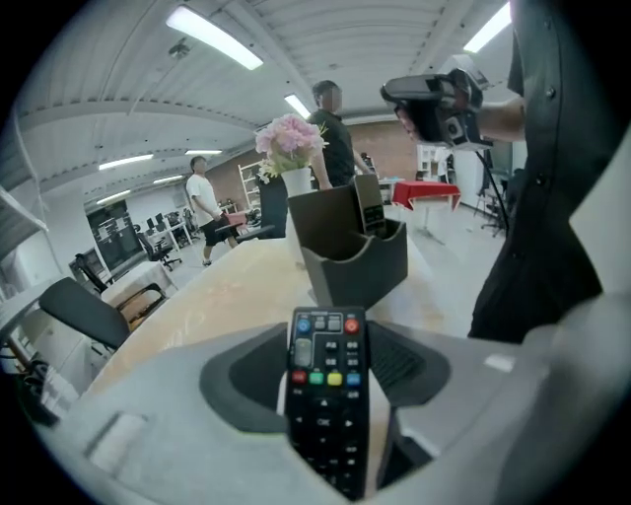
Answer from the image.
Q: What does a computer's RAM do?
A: It temporarily stores the data and programs that the computer is currently using.
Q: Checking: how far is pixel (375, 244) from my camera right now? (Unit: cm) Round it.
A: 18 centimetres
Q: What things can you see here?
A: A remote control, a dark organizer box, pink flowers in a vase, a table, office chairs, a red cloth, ceiling lights and some people.
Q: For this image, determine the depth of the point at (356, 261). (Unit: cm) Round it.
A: 17 centimetres
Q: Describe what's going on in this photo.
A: A gripper holds a remote control at a table with a dark organizer box and a flower vase, while people stand or walk around a bright office-like room.
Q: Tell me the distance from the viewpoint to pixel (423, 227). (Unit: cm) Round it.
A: 244 centimetres
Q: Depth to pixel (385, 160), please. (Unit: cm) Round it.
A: 399 centimetres
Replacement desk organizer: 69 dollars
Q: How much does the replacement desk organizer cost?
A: 69 dollars
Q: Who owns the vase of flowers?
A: The photo can't tell.
